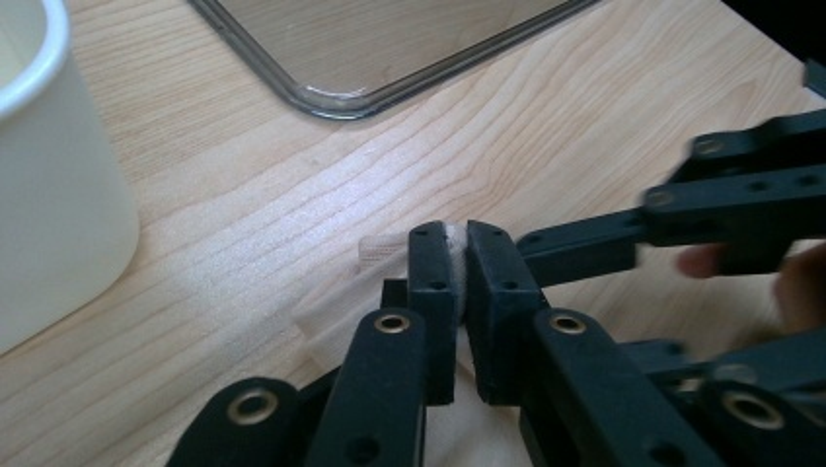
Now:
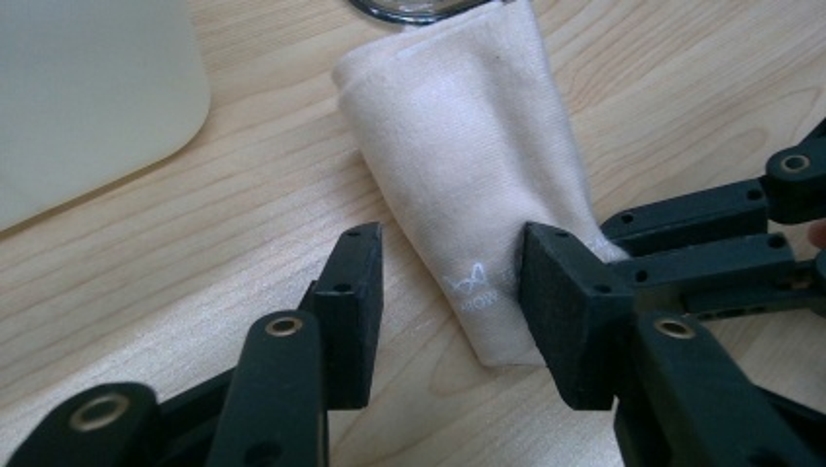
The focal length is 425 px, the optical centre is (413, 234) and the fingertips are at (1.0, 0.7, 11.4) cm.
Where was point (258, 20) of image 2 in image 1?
[179, 116]
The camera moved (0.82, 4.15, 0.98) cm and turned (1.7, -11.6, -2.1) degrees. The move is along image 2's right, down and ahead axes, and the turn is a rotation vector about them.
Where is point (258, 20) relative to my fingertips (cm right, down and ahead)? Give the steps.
In image 1: (179, 116)
Lens distortion: small
Without the rotation = (179, 116) rotated by (-1.7, 11.6, 2.1) degrees = (286, 132)
Disparity in y = 132 - 20 = 112 px
Pixels from centre = 132 - 234 = -102 px
Depth = (focal length · move down - pixels from centre · move ahead) / disparity = (425 · 4.15 - (-102) · 0.98) / 112 = (1763.75 - (-99.96)) / 112 = 1863.71 / 112 = 16.6 cm
Right of the camera = (x - centre x) · depth / focal length = (258 - 413) · 16.6 / 425 = -6.1 cm
Down from the camera = (y - centre y) · depth / focal length = (20 - 234) · 16.6 / 425 = -8.4 cm
From the fingertips = (right, down, depth) - fingertips = (-6.1, -8.4, 16.6) - (1.0, 0.7, 11.4) = (-7.1, -9.1, 5.2) cm
Between the fingers? no
